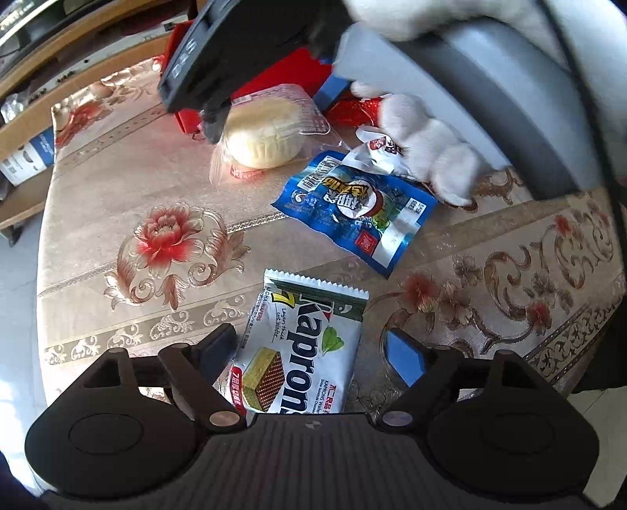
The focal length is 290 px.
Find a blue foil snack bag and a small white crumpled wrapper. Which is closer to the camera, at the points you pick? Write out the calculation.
Blue foil snack bag: at (361, 216), depth ≈ 17.6 cm
Small white crumpled wrapper: at (376, 151), depth ≈ 20.0 cm
Comparison: 17.6 < 20.0
Answer: blue foil snack bag
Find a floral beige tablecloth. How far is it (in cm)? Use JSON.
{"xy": [129, 196], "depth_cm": 19.9}
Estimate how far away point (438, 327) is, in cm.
16.3
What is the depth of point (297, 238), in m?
0.18
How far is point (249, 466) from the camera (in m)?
0.05
